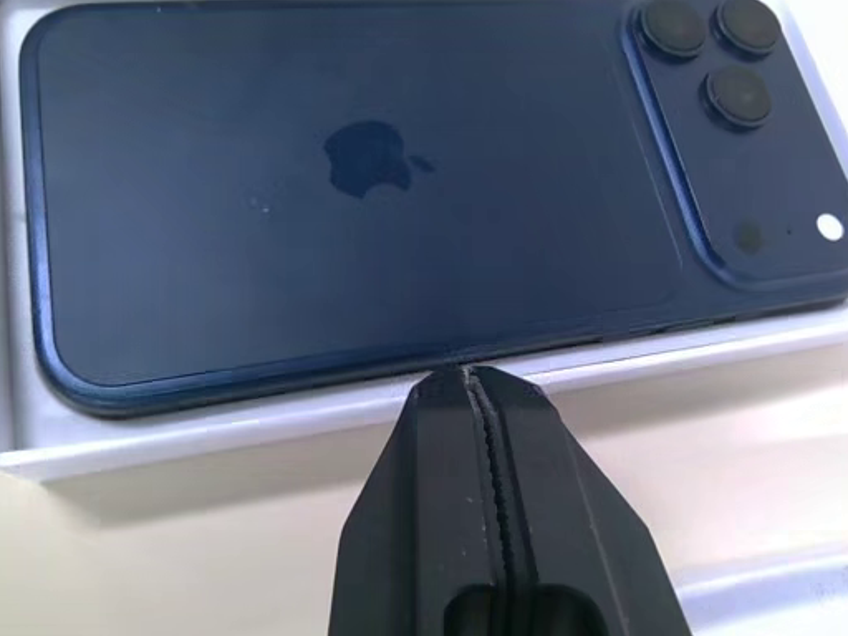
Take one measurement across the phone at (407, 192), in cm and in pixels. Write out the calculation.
Physical size ~ 15.8 cm
Endpoints: (28, 214), (840, 169)
Apparent size = sqrt((840 - 28)**2 + (214 - 169)**2) = 813 px
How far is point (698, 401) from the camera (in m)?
0.130
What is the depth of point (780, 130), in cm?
13.9
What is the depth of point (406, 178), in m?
0.116
